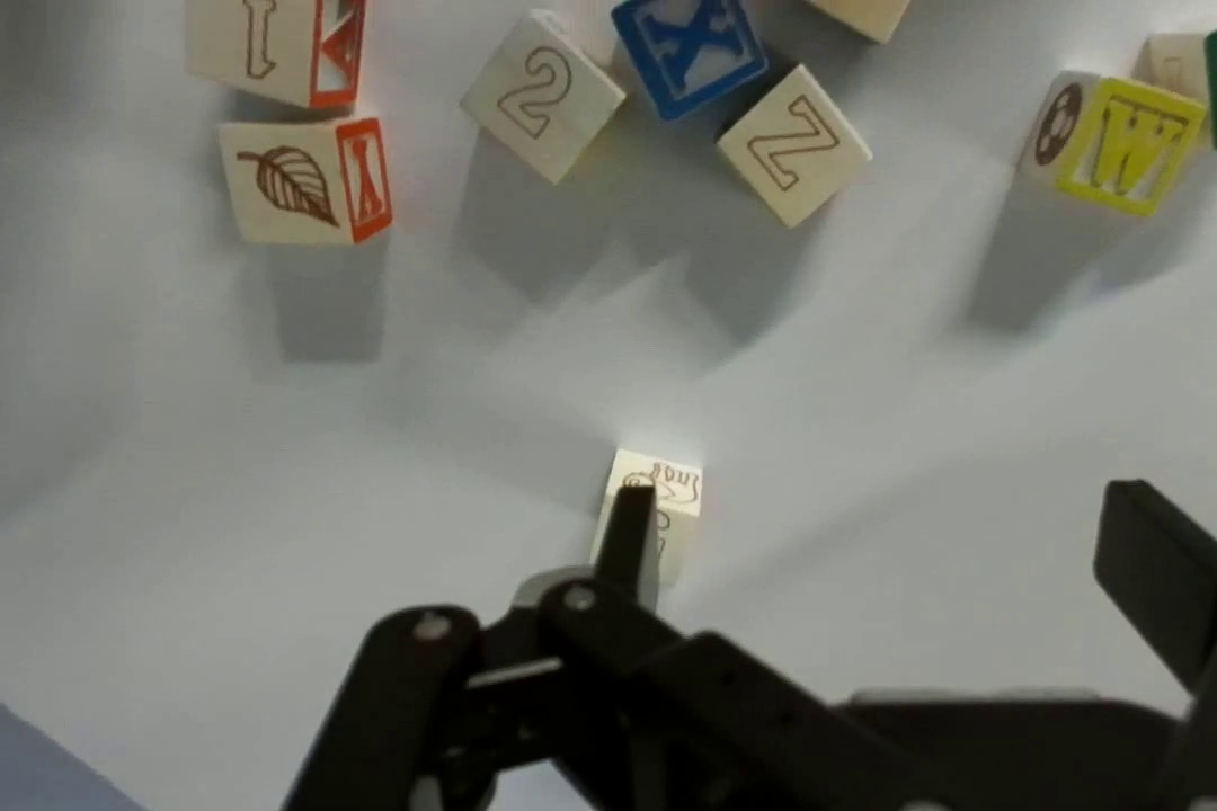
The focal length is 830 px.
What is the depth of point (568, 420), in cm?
28.0
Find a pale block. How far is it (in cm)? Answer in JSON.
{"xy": [793, 148], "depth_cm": 20.7}
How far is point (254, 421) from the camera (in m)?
0.28
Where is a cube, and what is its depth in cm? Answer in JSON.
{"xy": [273, 46], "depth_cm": 18.9}
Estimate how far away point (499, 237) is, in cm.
25.5
